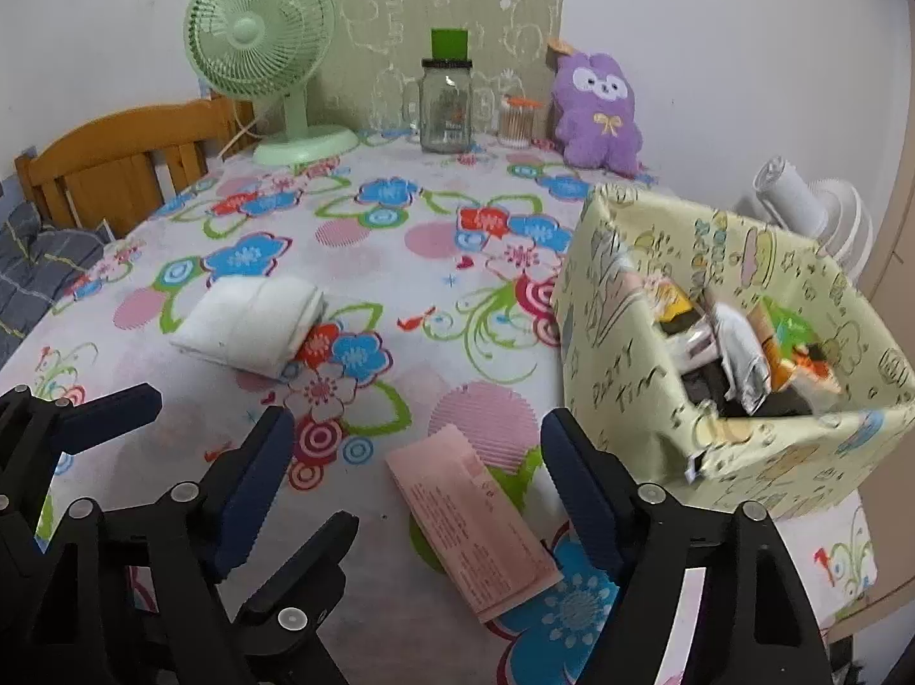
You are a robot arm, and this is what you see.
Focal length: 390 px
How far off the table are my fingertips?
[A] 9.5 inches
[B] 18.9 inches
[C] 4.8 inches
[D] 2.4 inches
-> D
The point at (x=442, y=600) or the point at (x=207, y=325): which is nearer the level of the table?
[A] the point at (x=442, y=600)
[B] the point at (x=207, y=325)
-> A
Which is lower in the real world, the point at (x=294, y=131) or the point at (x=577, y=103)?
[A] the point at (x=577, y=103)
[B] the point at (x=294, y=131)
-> B
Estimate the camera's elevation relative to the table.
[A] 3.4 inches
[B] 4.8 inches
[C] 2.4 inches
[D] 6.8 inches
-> D
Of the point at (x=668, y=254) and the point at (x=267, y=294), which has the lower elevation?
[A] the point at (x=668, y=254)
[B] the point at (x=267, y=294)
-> B
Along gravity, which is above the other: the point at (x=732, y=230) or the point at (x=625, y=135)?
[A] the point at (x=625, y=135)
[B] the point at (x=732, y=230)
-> B
